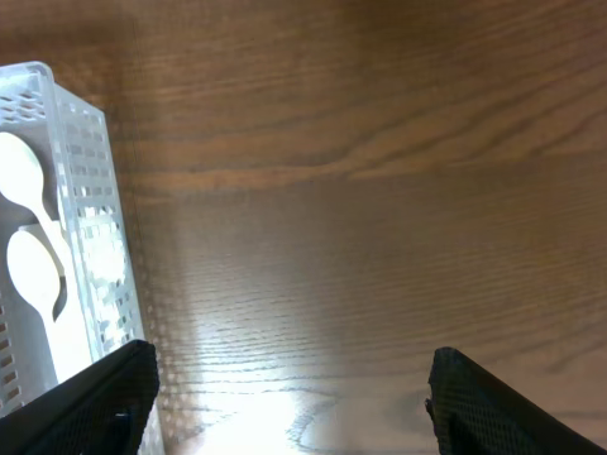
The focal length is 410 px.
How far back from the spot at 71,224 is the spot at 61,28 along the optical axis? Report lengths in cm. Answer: Relative to the spot at 71,224, the spot at 61,28 is further back by 7.2 cm.
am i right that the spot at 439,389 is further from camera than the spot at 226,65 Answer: No
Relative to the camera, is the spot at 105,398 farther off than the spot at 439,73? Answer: No
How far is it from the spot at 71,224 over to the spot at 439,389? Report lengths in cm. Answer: The straight-line distance between the spot at 71,224 and the spot at 439,389 is 22.2 cm.
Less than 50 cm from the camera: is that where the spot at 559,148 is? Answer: Yes
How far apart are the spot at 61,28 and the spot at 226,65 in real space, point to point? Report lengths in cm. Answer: A straight line from the spot at 61,28 to the spot at 226,65 would be 13.2 cm long.
